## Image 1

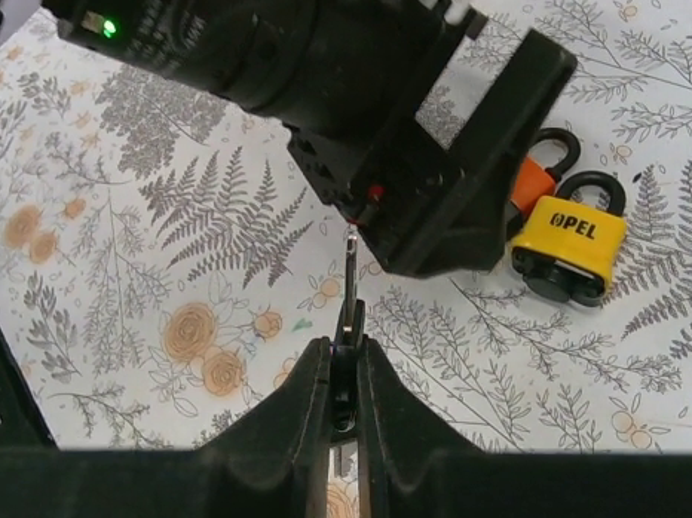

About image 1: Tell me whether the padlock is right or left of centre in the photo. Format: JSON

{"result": "right"}

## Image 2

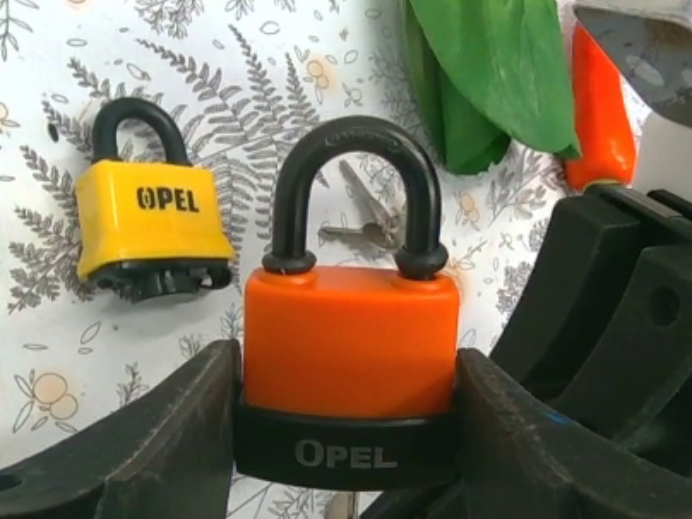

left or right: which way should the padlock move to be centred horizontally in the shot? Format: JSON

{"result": "right"}

